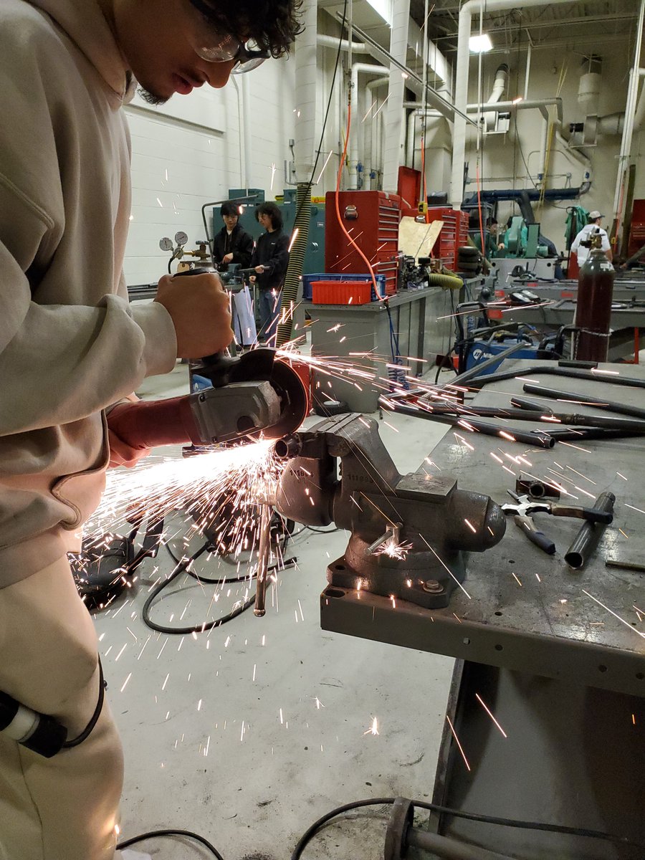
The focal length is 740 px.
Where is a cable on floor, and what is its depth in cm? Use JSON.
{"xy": [199, 579], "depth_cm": 238.7}
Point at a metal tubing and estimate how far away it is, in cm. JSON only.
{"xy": [476, 426], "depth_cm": 181.9}
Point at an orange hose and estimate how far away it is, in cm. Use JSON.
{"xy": [339, 208], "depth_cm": 402.1}
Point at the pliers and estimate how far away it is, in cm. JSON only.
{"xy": [552, 509], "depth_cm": 145.3}
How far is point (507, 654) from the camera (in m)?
1.184
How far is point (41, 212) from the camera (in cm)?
105.6
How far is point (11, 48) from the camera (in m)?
1.046
